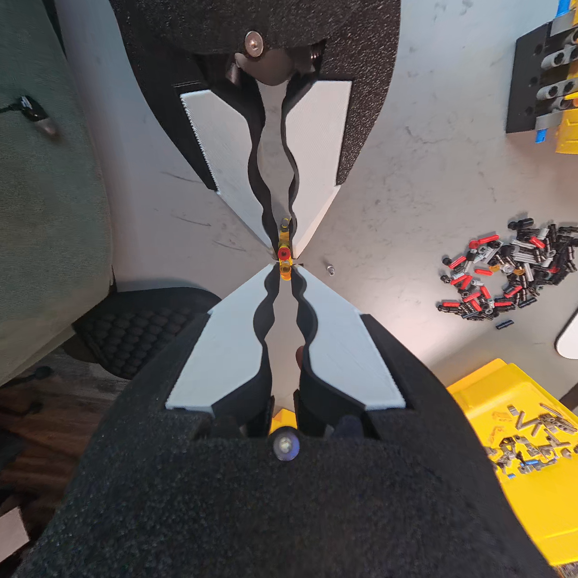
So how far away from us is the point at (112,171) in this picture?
It's roughly 8.5 in from the lens.
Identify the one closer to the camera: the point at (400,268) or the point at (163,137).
That would be the point at (163,137).
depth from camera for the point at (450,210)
The point at (450,210) sits about 8.7 in away.
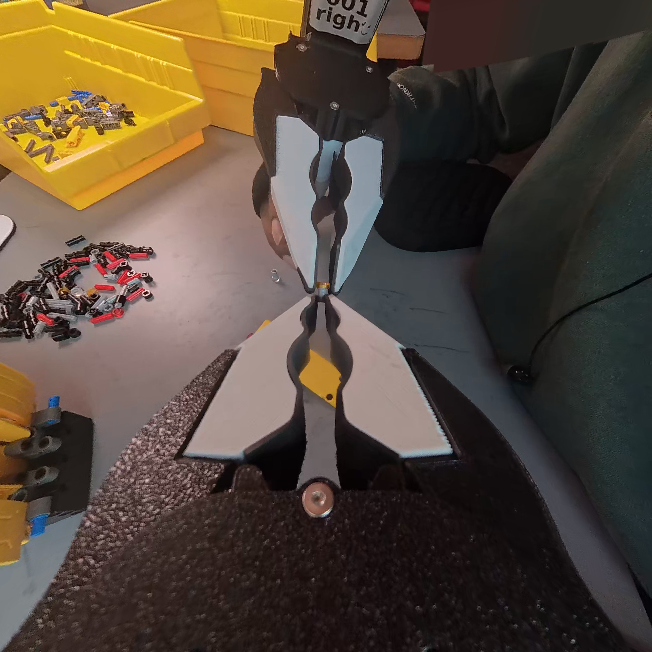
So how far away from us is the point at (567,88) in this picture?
It's roughly 9.5 in from the lens.
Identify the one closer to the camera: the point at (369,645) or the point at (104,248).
That would be the point at (369,645).
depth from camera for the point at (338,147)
The point at (338,147) sits about 7.3 in away.
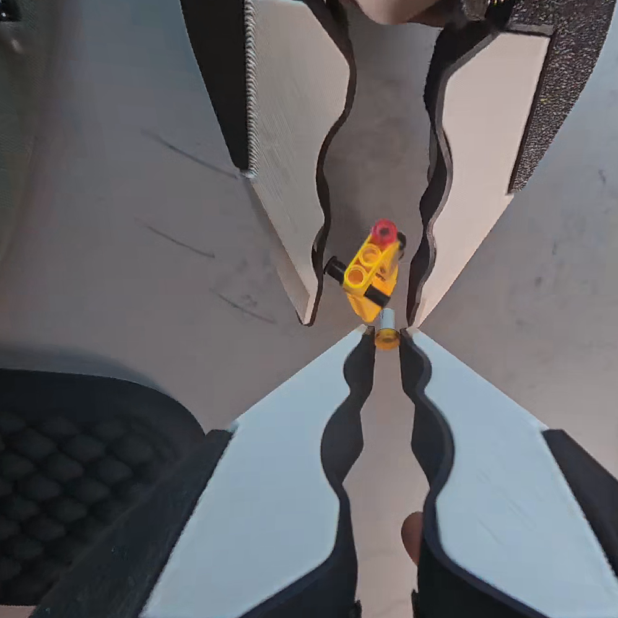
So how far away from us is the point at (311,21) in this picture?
It's roughly 5.0 in from the lens.
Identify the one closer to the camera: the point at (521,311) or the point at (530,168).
That would be the point at (530,168).
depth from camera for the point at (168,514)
The point at (168,514) sits about 3.1 in away.
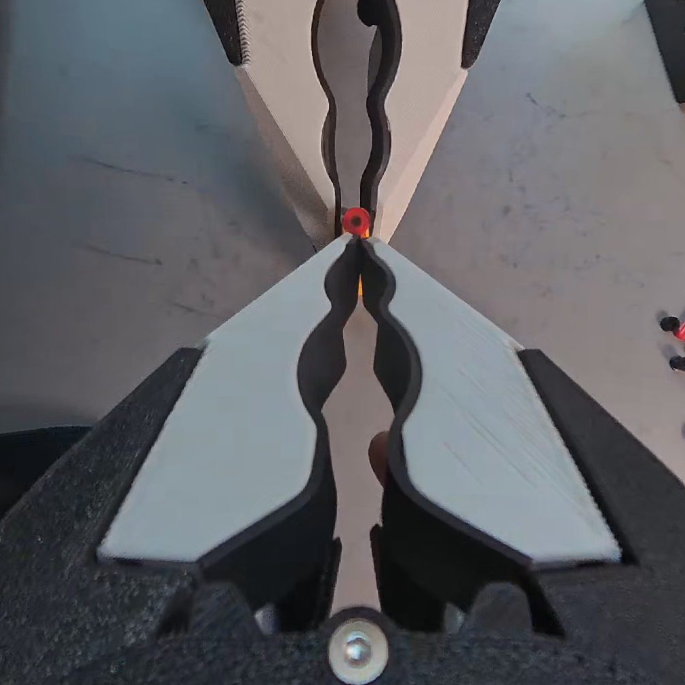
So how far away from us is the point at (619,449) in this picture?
It's roughly 3.0 in from the lens.
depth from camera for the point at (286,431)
The point at (286,431) sits about 3.2 in away.
